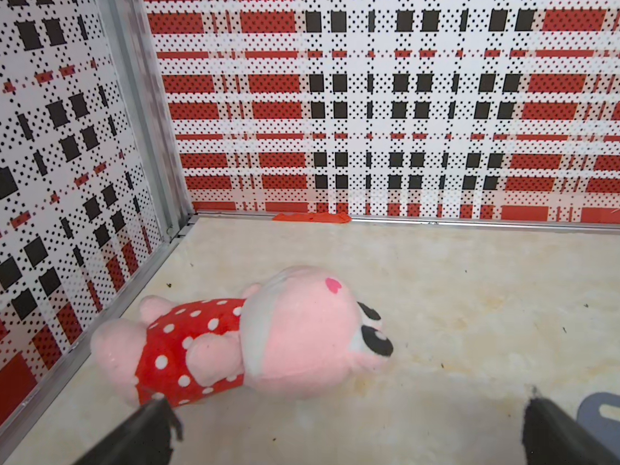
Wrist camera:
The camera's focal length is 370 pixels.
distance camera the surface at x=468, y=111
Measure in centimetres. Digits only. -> 46.7
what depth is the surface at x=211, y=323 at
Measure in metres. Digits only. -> 0.284
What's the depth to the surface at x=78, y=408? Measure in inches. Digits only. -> 12.5
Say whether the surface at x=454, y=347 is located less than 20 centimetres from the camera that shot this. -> Nope.
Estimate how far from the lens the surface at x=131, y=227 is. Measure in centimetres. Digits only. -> 52.2
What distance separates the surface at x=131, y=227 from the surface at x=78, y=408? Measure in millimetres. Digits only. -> 251
